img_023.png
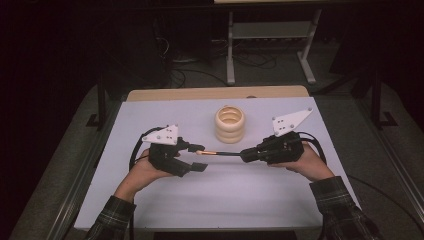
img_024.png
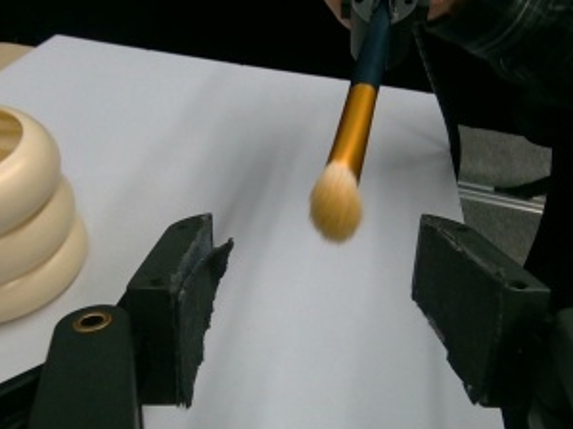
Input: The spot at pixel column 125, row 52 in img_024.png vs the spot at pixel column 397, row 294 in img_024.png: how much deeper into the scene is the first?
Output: 229 millimeters
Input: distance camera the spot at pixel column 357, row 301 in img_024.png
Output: 283 millimeters
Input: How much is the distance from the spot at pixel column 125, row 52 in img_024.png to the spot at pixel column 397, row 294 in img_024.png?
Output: 445 millimeters
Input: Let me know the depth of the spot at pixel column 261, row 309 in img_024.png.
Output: 272 millimeters
